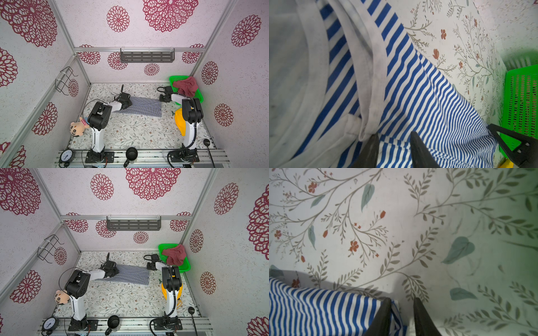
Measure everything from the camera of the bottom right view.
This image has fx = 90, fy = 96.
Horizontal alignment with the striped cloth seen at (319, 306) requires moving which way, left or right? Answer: Left.
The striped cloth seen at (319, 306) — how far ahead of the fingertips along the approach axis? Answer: That'd be 0.010 m.
